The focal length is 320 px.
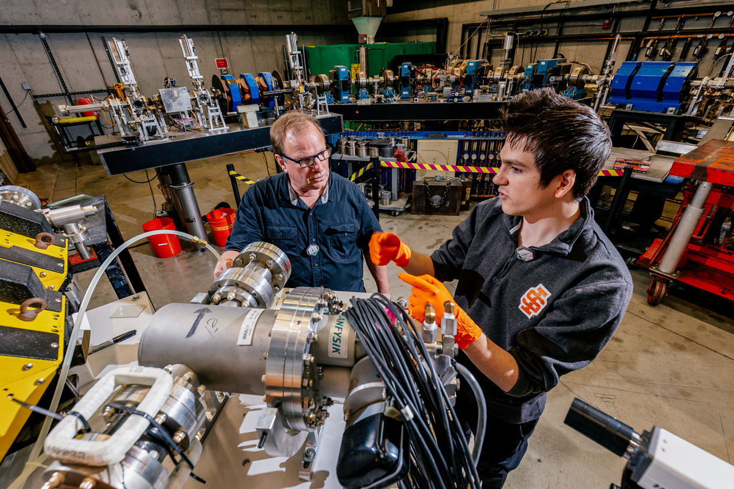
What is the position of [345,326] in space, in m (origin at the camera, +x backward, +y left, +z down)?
(-0.73, 0.05, 0.19)

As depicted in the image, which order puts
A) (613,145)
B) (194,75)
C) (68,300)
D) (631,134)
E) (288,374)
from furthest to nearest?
(631,134) → (613,145) → (194,75) → (68,300) → (288,374)

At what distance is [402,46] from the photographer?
7.67m

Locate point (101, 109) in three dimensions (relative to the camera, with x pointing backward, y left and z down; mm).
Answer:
(-2834, 2356, -1202)

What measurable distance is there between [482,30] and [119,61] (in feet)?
24.6

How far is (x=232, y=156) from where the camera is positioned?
7668 millimetres

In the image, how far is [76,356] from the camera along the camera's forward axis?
44.1 inches

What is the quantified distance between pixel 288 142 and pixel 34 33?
783 cm

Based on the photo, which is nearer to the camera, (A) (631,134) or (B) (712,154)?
(B) (712,154)

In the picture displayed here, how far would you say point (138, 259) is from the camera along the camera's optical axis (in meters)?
3.72

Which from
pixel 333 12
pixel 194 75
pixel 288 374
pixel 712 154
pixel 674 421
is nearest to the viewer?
pixel 288 374

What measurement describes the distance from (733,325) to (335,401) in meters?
3.43

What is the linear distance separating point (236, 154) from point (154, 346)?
26.1 ft

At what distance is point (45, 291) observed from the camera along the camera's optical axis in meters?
1.00

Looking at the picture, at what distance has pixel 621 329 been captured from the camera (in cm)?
259

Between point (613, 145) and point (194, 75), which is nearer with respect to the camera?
point (194, 75)

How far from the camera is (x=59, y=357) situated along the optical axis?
2.97 feet

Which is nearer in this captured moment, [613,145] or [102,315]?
[102,315]

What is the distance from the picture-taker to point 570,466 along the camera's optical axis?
5.74 feet

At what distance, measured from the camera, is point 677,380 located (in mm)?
2180

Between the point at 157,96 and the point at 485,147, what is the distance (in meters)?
4.12

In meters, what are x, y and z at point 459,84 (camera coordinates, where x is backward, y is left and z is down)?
(-4.82, -1.40, -2.42)

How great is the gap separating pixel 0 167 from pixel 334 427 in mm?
7527
